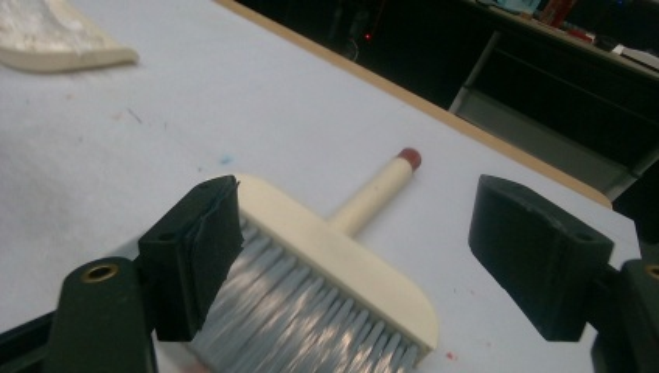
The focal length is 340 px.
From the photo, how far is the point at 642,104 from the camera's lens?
1241 mm

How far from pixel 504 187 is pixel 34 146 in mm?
275

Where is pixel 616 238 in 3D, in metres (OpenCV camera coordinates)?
(0.283, 0.050, 0.329)

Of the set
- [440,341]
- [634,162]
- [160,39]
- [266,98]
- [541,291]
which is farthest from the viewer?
[634,162]

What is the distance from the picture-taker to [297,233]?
19.6 centimetres

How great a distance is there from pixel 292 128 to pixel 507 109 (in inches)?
58.17

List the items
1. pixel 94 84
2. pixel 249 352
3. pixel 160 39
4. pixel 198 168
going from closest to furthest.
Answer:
pixel 249 352, pixel 198 168, pixel 94 84, pixel 160 39

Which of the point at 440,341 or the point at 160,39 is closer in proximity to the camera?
the point at 440,341

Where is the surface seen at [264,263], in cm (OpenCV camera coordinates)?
(-3.4, 4.1, 18.4)

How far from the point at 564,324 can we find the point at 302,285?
0.130m

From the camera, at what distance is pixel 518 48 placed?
1.386 m

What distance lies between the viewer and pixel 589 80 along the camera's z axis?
1.305m

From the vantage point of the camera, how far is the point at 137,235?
194 millimetres

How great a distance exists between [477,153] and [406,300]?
0.880 ft

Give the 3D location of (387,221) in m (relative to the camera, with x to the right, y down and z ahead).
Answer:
(0.046, 0.026, 0.261)

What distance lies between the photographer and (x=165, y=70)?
34.3cm

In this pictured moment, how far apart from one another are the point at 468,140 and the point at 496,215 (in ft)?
1.150

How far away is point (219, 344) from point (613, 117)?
66.65 inches

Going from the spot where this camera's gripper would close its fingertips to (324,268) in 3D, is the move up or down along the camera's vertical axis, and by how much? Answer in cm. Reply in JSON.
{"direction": "down", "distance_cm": 3.6}

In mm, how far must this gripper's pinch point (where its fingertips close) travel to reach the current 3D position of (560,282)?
59

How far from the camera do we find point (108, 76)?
0.304m

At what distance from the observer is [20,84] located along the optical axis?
264 millimetres

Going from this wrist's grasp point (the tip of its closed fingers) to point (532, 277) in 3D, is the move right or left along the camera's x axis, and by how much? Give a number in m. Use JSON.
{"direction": "right", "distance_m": 0.038}

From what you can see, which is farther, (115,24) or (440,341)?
(115,24)

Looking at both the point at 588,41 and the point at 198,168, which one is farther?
the point at 588,41

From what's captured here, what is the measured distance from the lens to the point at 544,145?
1494 millimetres

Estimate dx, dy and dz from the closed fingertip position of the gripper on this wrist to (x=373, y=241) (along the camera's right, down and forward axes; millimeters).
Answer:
(23, 30, 128)
